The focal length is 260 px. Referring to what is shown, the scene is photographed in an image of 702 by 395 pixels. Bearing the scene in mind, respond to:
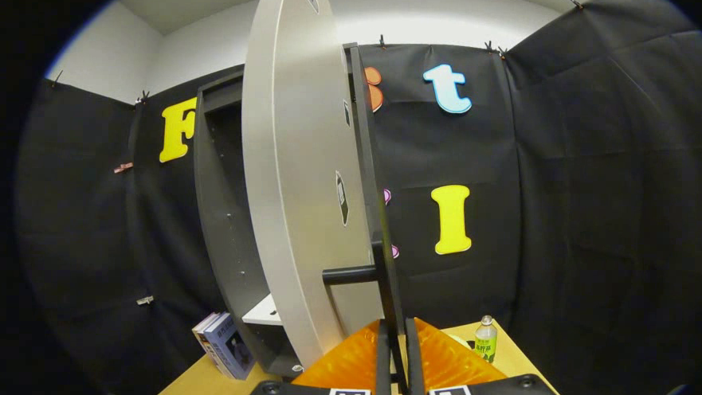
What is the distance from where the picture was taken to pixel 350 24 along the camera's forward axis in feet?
3.304

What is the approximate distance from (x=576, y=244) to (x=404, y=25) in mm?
1322

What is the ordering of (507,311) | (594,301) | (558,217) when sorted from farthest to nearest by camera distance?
1. (507,311)
2. (558,217)
3. (594,301)

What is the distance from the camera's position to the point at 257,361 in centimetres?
47.8

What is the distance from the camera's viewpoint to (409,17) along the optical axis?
0.987 metres

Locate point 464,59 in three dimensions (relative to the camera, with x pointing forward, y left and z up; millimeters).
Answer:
(943, -477, 731)

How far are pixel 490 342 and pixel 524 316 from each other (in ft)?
2.010

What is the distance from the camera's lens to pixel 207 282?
2.899ft

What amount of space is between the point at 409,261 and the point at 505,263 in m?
0.417

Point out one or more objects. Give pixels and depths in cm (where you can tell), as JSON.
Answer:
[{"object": "white shelf", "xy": [263, 311], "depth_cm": 51.4}, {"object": "small green-labelled bottle", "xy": [486, 338], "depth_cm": 48.4}, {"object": "dark handle", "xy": [384, 281]}, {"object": "dark shoe cabinet", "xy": [220, 216], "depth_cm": 52.6}]

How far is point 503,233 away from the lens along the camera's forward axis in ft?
3.007

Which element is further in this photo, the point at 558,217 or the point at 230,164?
the point at 558,217

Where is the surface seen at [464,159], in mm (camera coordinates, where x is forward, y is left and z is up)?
(937, -436, 175)

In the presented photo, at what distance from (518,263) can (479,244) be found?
22.9 centimetres

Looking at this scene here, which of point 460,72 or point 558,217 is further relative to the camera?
point 460,72

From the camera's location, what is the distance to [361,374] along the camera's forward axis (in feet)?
0.260

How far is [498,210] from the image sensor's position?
92.1cm

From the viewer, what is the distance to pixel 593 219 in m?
0.566
